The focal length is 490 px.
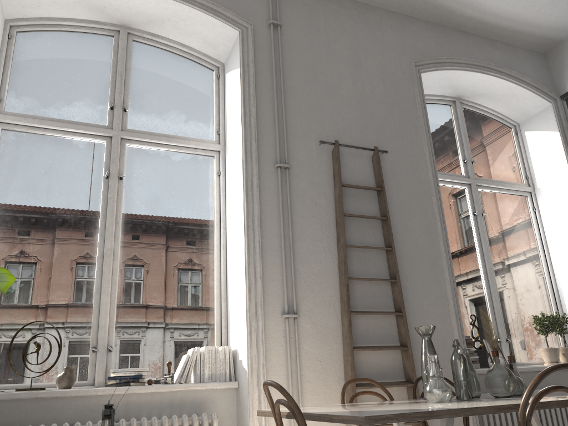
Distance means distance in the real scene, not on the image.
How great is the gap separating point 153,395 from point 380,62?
11.4 feet

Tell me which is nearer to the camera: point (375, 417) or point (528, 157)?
point (375, 417)

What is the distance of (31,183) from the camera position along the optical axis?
142 inches

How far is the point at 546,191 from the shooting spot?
5480 mm

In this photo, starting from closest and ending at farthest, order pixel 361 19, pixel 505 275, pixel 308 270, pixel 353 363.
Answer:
1. pixel 353 363
2. pixel 308 270
3. pixel 361 19
4. pixel 505 275

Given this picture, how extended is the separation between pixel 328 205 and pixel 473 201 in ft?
6.95

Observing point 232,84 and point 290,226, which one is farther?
point 232,84

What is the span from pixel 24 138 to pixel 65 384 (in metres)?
1.84

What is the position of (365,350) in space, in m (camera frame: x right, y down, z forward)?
(0.58, 0.95, 3.51)

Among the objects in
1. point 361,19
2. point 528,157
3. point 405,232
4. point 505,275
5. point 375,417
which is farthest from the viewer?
point 528,157

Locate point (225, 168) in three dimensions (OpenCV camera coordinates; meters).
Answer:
(-0.50, -0.41, 4.20)

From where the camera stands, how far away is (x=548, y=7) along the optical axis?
199 inches

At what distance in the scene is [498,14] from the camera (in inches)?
202

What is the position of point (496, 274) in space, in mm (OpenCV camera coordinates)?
(2186, 586, 5055)

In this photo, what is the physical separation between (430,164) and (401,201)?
50cm

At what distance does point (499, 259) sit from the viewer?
16.9 ft

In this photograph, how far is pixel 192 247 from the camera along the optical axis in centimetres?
391

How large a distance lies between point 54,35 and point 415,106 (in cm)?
323

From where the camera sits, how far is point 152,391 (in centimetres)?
318

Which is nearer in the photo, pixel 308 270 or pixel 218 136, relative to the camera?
pixel 308 270

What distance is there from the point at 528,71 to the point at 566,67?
427 mm

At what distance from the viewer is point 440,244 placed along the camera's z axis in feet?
13.8

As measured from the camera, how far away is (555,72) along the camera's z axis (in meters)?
5.65
